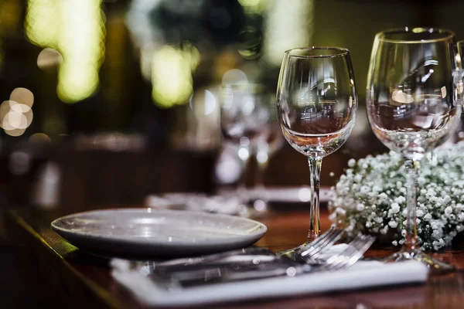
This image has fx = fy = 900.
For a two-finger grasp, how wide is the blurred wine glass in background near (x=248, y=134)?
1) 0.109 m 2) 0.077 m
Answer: 2
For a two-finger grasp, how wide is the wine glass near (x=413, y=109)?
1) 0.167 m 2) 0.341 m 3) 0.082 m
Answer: 3
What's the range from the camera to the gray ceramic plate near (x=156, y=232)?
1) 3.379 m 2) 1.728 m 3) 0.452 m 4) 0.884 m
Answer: 4
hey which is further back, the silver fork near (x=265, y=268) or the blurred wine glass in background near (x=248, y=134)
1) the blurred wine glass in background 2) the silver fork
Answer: 1
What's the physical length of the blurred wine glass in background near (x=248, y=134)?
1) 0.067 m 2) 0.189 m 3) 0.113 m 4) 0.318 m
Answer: 2
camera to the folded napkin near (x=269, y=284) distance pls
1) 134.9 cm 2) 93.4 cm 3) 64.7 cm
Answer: 3
